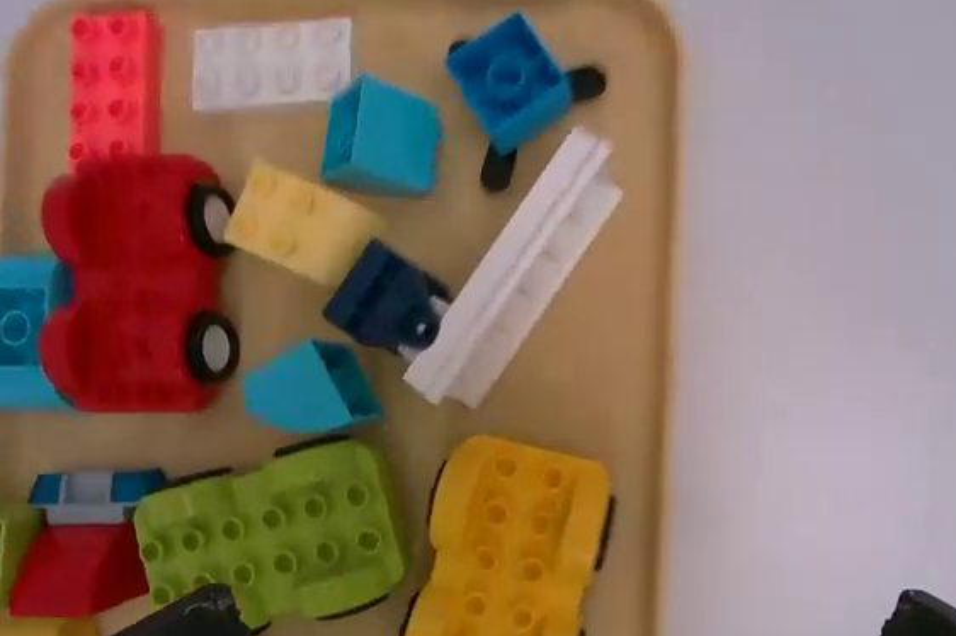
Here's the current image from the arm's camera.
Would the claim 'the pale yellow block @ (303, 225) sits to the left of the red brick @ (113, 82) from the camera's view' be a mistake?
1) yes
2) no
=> 1
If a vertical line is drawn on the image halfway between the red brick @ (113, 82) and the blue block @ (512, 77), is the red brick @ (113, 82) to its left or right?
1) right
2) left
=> 2
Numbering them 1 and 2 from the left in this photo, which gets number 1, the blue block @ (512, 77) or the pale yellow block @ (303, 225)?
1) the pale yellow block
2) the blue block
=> 1
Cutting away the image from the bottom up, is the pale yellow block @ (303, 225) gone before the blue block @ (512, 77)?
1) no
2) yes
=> 2
